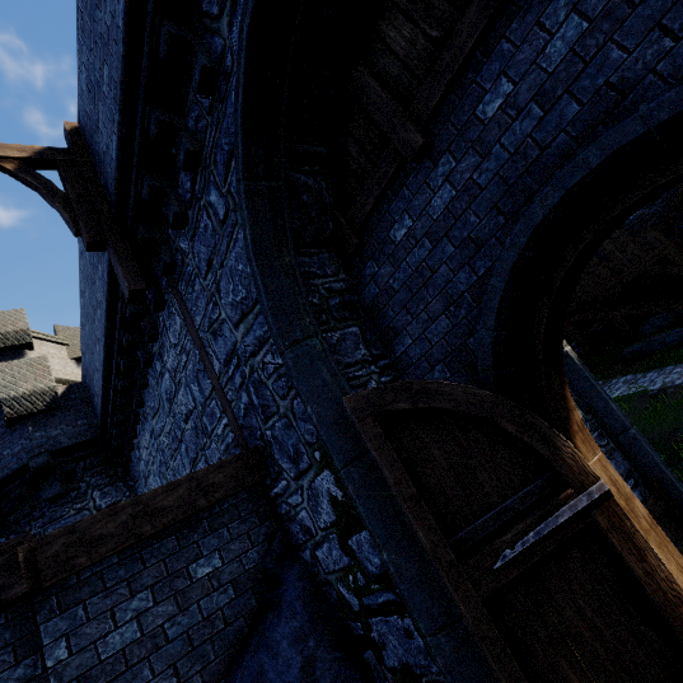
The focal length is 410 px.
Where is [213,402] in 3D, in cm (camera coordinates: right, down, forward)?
(-195, 91, 631)

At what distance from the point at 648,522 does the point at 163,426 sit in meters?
8.54

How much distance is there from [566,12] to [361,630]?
18.4 ft

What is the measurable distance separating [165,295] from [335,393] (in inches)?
182

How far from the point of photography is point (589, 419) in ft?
18.5

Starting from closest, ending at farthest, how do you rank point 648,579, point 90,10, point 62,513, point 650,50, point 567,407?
point 650,50 → point 648,579 → point 567,407 → point 90,10 → point 62,513

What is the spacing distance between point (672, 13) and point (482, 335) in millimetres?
2237

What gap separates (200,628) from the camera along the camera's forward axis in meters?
4.54

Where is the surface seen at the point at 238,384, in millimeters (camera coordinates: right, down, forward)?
(-1368, 560, 5512)

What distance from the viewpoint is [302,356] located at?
384cm

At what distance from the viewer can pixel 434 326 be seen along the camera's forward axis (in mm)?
3967

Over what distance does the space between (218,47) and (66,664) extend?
6155mm

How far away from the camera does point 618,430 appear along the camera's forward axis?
5.53 meters

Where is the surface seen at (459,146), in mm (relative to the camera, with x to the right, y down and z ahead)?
(1002, -1651, 3328)

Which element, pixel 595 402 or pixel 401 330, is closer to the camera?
pixel 401 330

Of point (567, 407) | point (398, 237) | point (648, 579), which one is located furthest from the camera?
point (398, 237)

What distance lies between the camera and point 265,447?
5264 mm

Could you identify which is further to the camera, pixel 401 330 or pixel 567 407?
pixel 401 330

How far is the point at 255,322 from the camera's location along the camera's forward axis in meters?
4.77

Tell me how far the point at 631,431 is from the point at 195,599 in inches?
229

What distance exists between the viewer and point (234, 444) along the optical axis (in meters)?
5.97

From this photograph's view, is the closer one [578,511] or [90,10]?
[578,511]

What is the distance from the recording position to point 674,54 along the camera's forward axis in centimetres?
219
